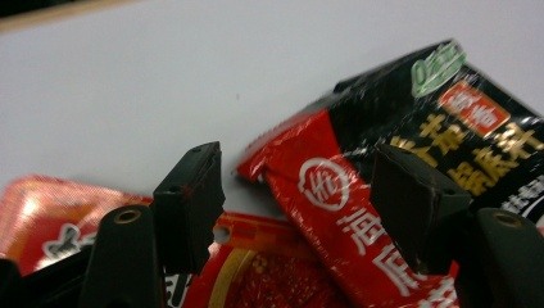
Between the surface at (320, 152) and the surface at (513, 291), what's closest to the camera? I'd say the surface at (513, 291).
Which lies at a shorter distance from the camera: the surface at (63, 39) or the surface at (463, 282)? The surface at (463, 282) is nearer the lens.
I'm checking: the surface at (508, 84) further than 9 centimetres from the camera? yes
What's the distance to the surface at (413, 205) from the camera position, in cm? About 7.6 centimetres.
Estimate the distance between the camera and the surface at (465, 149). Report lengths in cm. Maybe 14.0 centimetres.
